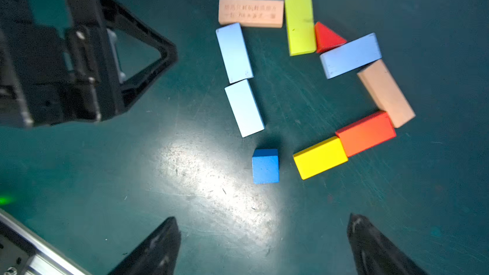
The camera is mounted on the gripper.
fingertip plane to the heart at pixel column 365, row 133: 14 cm
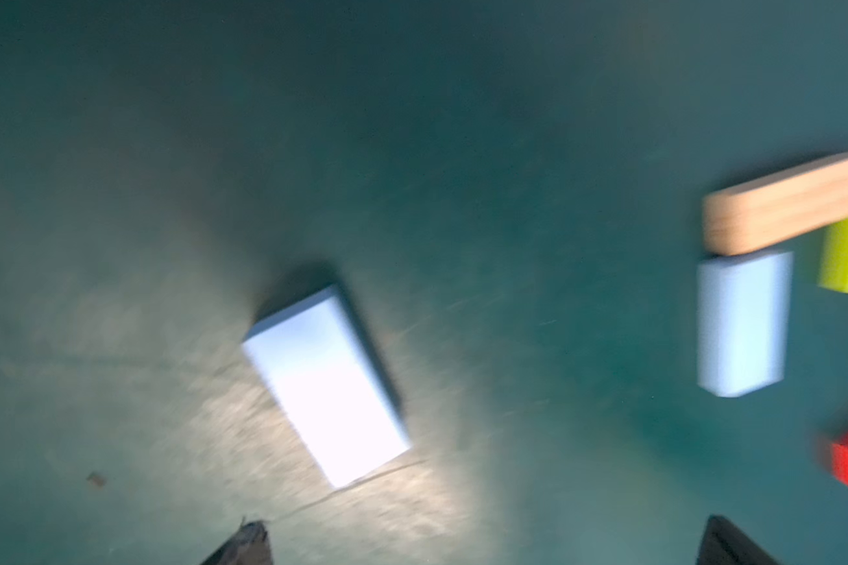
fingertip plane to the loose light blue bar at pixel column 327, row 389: 5 cm
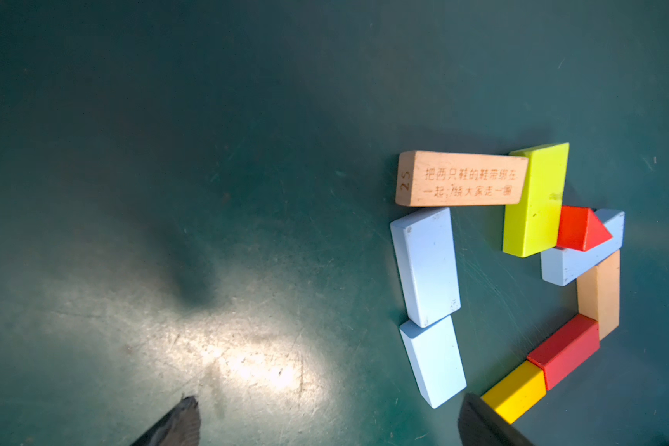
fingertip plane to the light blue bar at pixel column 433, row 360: 5 cm
